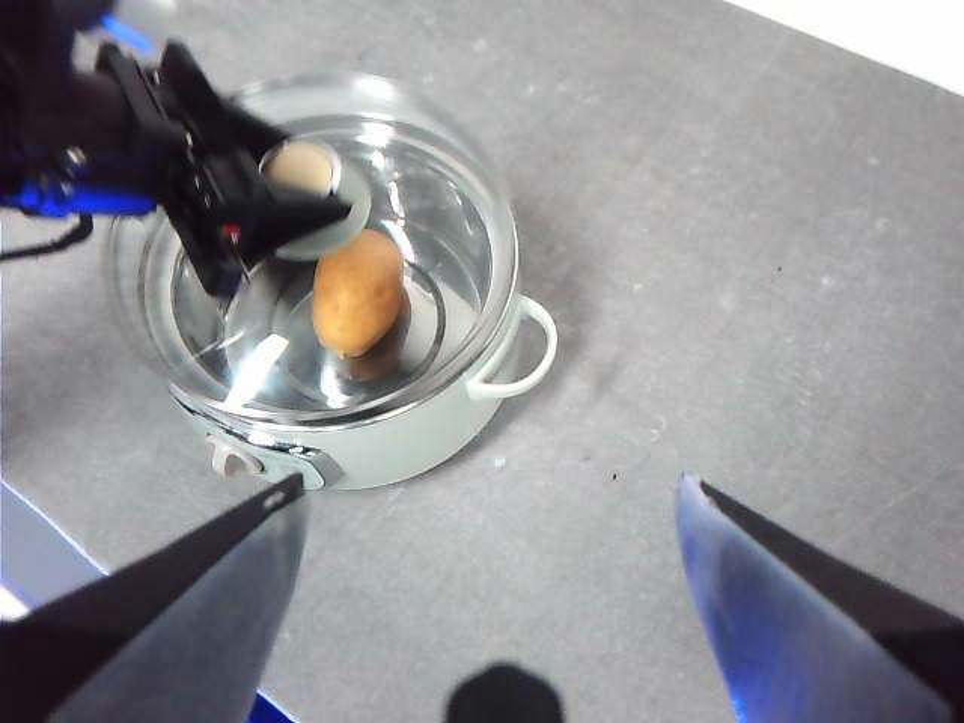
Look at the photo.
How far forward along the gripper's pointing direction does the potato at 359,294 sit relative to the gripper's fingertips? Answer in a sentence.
It's 31.9 cm.
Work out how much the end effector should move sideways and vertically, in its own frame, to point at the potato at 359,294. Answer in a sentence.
Move the gripper 8.8 cm left and 5.0 cm down.
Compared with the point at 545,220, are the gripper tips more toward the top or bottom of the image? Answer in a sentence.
The gripper tips are nearer the bottom of the image than the point at 545,220.
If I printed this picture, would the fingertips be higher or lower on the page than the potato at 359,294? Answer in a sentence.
The fingertips are lower in the picture.
